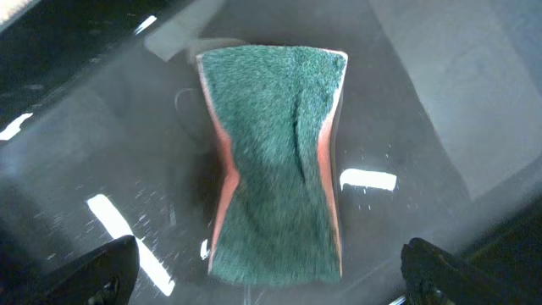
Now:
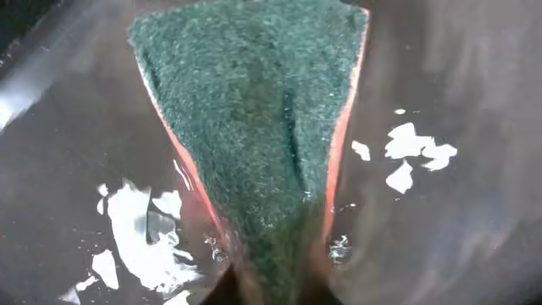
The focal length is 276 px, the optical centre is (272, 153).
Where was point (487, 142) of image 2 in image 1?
[425, 138]
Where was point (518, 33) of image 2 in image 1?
[444, 65]
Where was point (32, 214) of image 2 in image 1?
[92, 172]
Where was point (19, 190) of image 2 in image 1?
[85, 152]
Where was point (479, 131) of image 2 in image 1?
[420, 130]
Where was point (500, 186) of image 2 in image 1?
[435, 170]
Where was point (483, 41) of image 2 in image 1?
[422, 69]
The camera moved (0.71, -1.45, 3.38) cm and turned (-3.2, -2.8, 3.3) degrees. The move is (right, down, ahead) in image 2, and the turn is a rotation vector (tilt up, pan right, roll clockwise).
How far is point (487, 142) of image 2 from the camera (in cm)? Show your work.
In image 1: (425, 138)
Lens distortion: small
Without the rotation = (425, 138) rotated by (3.2, 2.8, -3.3) degrees = (442, 112)
Disparity in x = 442 - 487 = -45 px
Pixels from centre = 442 - 272 = 170 px
Depth = (focal length * move right - pixels from centre * move ahead) / disparity = (276 * 0.71 - 170 * 3.38) / (-45) = (195.96 - 574.6) / (-45) = -378.64 / (-45) = 8.4 cm
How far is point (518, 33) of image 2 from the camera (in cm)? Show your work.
In image 1: (444, 65)
Lens distortion: small
Without the rotation = (444, 65) rotated by (3.2, 2.8, -3.3) degrees = (461, 34)
Disparity in x = 461 - 518 = -57 px
Pixels from centre = 461 - 272 = 189 px
Depth = (focal length * move right - pixels from centre * move ahead) / disparity = (276 * 0.71 - 189 * 3.38) / (-57) = (195.96 - 638.82) / (-57) = -442.86 / (-57) = 7.8 cm
